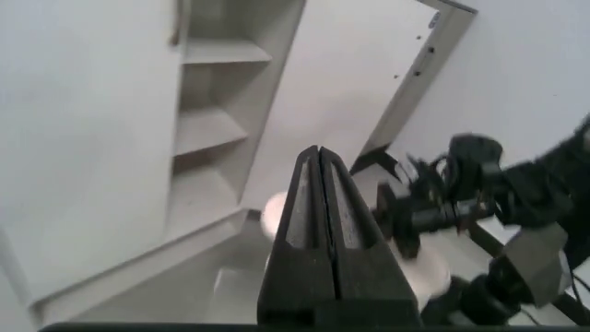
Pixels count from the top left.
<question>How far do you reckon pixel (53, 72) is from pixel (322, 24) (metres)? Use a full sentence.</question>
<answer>Pixel (53, 72) and pixel (322, 24) are 0.381 m apart.</answer>
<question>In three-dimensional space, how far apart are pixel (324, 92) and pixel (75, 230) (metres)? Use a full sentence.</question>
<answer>Pixel (324, 92) and pixel (75, 230) sit about 0.455 m from each other.</answer>
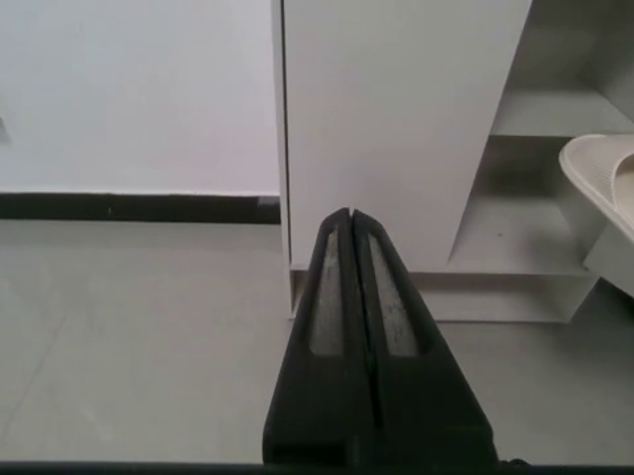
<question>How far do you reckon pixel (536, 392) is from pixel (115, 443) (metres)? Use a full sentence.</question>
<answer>Pixel (536, 392) and pixel (115, 443) are 0.620 m apart.</answer>
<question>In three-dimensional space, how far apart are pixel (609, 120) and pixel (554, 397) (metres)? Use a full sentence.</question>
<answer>Pixel (609, 120) and pixel (554, 397) sit about 0.409 m from each other.</answer>
